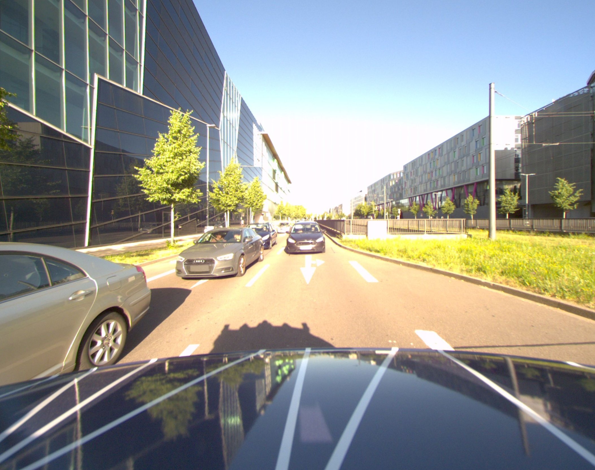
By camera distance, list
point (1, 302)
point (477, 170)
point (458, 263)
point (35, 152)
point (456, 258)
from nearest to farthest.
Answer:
point (1, 302) → point (458, 263) → point (456, 258) → point (35, 152) → point (477, 170)

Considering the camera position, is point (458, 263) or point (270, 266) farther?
point (270, 266)

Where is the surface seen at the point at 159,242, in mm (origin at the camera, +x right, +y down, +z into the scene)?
(-9981, 486, 19217)

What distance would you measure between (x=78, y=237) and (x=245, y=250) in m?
11.1

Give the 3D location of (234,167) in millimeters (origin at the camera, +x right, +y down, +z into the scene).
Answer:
(-5813, -6342, 23906)

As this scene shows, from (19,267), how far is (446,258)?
9285 mm

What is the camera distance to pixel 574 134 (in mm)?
41046

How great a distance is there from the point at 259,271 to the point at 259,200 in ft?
85.8

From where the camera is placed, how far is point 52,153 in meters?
12.1

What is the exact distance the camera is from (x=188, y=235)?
25.2 m

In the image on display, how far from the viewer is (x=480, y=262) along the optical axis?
8186mm

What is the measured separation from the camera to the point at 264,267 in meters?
9.47

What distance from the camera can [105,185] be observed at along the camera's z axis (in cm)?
1528

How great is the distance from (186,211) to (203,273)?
1977 cm

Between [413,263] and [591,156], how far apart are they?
58151mm

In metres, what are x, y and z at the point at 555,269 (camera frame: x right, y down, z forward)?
(6.83, 0.92, 6.53)

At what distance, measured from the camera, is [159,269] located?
10.1m

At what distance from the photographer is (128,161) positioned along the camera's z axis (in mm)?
16951

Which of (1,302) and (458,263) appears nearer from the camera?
(1,302)

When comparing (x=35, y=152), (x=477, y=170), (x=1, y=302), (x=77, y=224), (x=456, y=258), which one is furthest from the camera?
(x=477, y=170)

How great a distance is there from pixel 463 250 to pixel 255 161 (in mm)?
49427

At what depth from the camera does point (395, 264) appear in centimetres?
861
